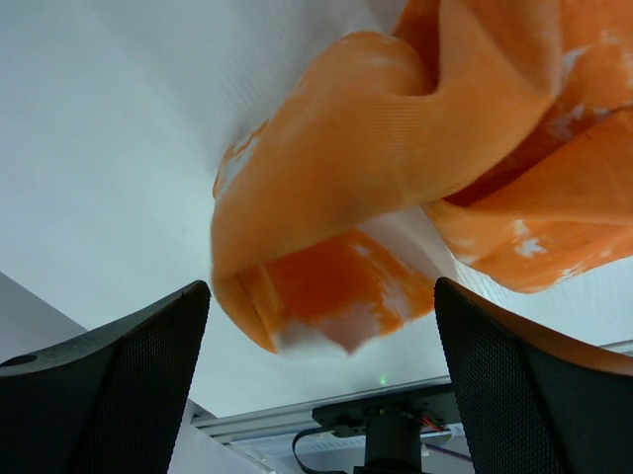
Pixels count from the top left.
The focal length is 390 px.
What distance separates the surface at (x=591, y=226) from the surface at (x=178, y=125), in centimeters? roughly 26.9 centimeters
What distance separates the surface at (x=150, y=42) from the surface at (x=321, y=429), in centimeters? roughly 47.7 centimeters
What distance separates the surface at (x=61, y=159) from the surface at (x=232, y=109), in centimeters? roughly 14.9 centimeters
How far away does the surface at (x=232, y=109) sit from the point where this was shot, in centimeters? That's 24.5 centimeters.
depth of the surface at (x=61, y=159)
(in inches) Depth: 11.4 inches.
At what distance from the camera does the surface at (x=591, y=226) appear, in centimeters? Approximately 23.2 centimeters.
